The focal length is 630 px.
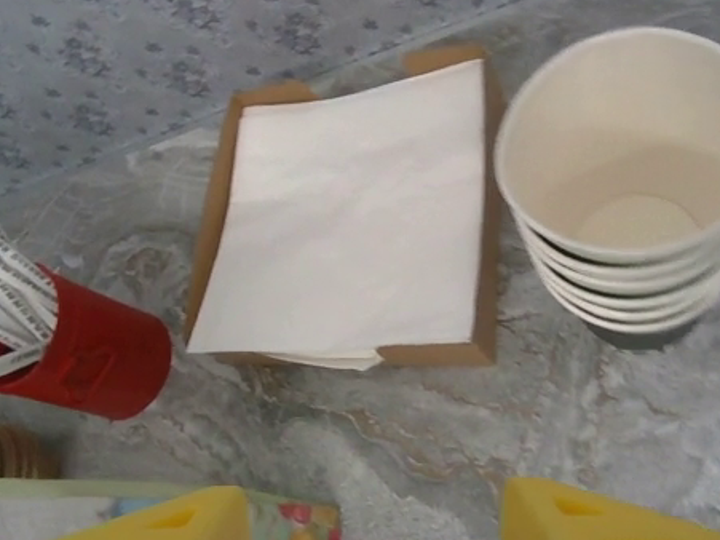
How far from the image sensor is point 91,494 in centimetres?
23.2

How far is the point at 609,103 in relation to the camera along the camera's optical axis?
0.748 feet

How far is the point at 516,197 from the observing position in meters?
0.23

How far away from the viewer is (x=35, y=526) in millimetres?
202

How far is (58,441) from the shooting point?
0.53 metres

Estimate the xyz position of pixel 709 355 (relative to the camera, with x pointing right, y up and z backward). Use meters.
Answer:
(0.197, -0.048, -0.347)

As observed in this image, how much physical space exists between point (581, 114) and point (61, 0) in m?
0.43

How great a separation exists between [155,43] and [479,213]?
0.33m

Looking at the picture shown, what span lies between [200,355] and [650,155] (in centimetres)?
37.1

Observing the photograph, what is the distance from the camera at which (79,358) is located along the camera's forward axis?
421 mm

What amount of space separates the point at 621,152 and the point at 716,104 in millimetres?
37

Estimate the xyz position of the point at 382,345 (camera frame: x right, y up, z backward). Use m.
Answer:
(0.013, -0.045, -0.372)

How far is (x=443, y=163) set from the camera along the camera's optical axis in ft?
1.36

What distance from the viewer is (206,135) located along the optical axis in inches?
23.05

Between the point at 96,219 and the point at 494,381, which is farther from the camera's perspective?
the point at 96,219

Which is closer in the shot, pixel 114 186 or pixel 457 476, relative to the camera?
pixel 457 476

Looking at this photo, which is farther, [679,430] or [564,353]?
[564,353]

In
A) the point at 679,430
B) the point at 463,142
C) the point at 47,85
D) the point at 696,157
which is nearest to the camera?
the point at 696,157

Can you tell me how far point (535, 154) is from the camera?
9.27 inches

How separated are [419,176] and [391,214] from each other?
32 millimetres

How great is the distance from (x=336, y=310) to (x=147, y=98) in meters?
0.33

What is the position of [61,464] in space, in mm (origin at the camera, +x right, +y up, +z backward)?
(-248, -161, -516)

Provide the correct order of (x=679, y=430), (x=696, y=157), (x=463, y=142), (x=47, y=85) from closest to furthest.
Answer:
(x=696, y=157) < (x=679, y=430) < (x=463, y=142) < (x=47, y=85)
